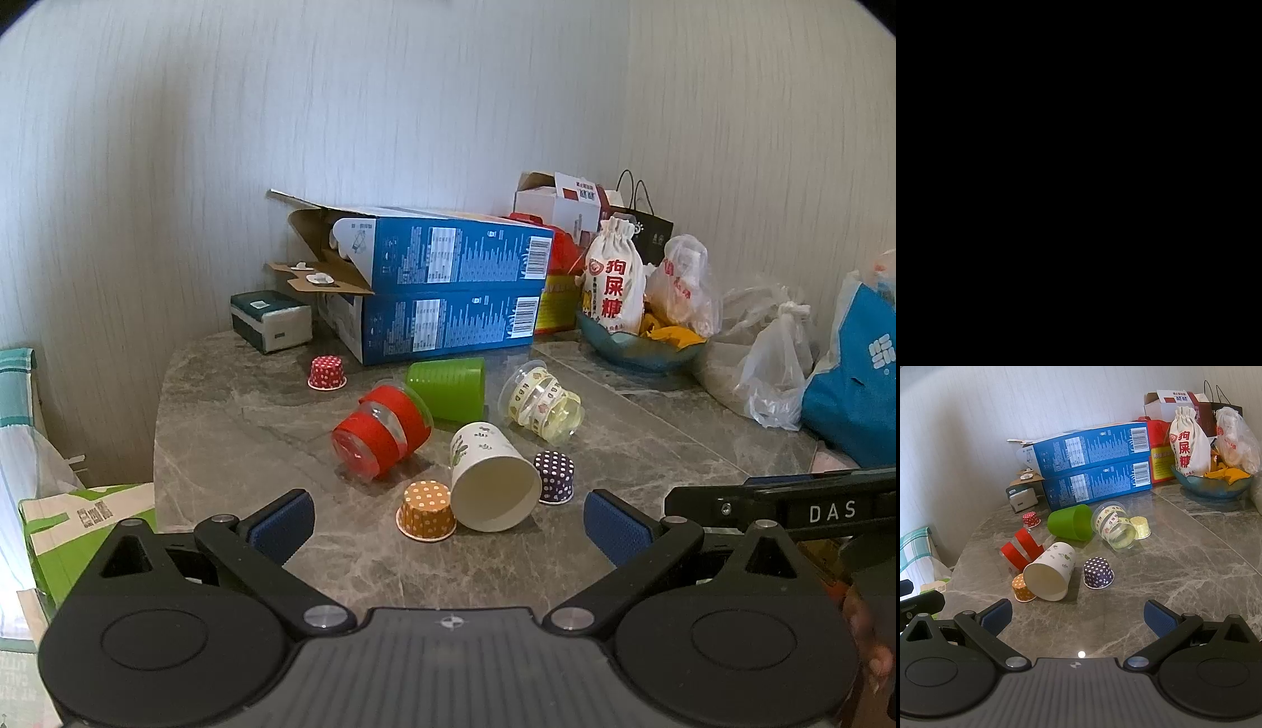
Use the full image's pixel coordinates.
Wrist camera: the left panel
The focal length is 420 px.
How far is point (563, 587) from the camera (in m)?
0.276
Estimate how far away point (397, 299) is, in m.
0.543
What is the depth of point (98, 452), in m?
0.591
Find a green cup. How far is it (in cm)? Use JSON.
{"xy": [448, 387], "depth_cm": 43.2}
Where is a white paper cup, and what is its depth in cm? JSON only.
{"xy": [490, 482], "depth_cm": 30.5}
